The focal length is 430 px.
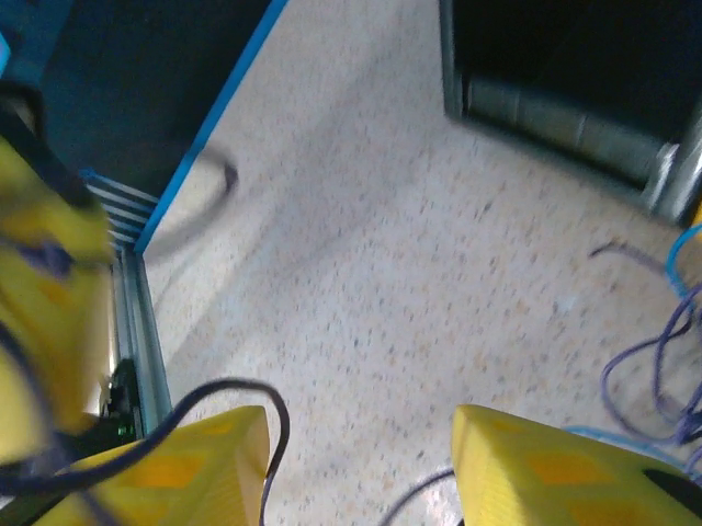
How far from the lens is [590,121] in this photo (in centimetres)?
14.6

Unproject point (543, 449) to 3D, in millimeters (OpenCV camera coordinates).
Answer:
(32, 30, 70)

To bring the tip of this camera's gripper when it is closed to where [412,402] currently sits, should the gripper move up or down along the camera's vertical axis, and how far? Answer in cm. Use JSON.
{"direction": "down", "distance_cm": 3.3}

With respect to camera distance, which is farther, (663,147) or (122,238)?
(122,238)

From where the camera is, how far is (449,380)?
203 millimetres

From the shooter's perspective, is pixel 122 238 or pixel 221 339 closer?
pixel 221 339

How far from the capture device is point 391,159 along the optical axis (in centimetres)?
27.7

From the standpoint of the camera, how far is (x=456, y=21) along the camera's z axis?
0.178m

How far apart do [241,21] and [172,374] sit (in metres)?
0.432

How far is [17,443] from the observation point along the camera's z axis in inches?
2.21

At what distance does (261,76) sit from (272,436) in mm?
370

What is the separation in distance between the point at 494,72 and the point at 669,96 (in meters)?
0.071

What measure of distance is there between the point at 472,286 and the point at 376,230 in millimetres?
79

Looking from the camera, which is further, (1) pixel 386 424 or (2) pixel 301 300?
(2) pixel 301 300

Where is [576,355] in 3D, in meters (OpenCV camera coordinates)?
(0.088, 0.035, 0.168)

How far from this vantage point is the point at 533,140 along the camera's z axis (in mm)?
173

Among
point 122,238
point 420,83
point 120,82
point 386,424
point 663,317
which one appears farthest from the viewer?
point 122,238

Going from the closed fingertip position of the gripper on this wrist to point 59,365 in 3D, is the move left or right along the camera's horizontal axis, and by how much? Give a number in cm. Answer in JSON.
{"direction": "left", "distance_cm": 4.1}

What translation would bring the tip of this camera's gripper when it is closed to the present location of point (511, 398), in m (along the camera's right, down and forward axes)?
(0.066, 0.021, 0.087)

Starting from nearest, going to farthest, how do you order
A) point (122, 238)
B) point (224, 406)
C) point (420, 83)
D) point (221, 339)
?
point (420, 83) < point (224, 406) < point (221, 339) < point (122, 238)

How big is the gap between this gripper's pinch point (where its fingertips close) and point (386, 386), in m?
0.138

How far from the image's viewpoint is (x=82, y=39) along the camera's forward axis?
0.474m

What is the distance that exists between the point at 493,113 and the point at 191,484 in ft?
0.595

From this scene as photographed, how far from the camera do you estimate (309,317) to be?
0.287 metres

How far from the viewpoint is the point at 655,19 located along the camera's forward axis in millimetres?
182

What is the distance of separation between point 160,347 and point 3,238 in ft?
1.339

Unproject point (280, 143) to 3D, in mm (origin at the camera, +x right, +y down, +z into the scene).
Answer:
(-65, -113, 388)
